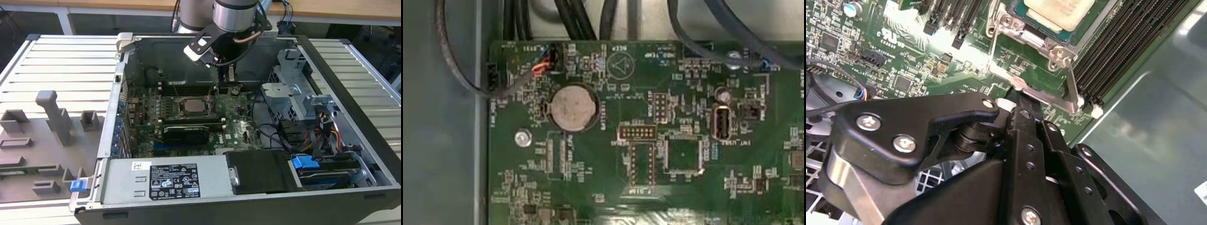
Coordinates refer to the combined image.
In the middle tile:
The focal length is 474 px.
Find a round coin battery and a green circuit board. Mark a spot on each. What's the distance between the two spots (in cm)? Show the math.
Round coin battery: pixel (573, 106), depth ≈ 20.6 cm
Green circuit board: pixel (679, 140), depth ≈ 21.1 cm
Gap across the image ≈ 4.9 cm
Depth gap = 21.1 - 20.6 = 0.5 cm
Distance = √(gap across the image² + depth gap²) = √(4.9² + 0.5²) = 4.9 cm
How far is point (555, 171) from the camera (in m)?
0.212
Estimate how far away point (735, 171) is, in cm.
20.9
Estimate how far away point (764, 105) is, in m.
0.209
